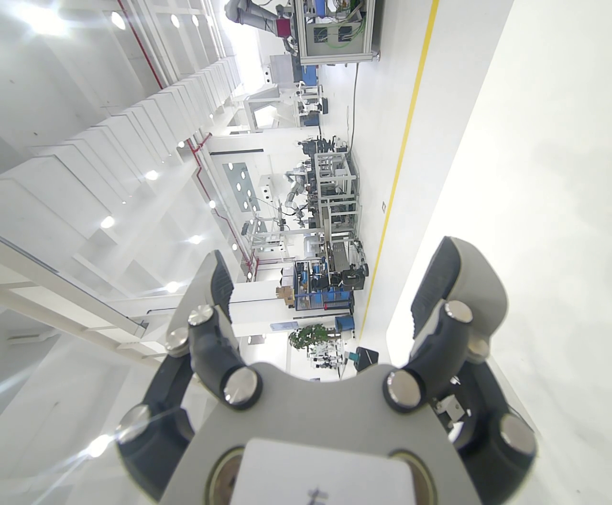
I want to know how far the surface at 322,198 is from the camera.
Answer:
424 centimetres.
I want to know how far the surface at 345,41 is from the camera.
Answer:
237 centimetres.
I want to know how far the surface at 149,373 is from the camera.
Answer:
650 centimetres.
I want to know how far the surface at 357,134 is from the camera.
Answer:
392 centimetres.
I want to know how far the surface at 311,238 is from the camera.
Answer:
502 centimetres.
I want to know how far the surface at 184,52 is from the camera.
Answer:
789 centimetres.
